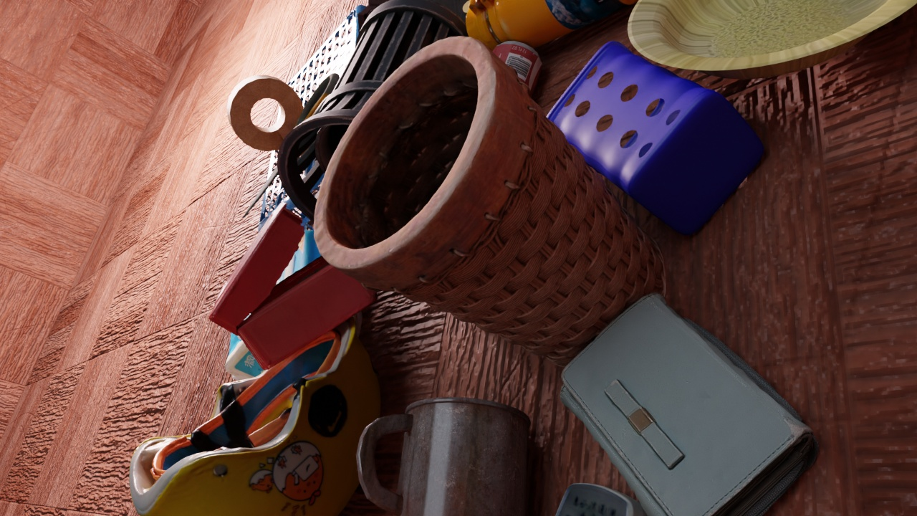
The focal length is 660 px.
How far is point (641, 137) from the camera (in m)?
0.419
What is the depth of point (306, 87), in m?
0.864
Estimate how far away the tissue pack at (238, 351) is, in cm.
80.4
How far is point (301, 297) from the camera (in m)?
0.578
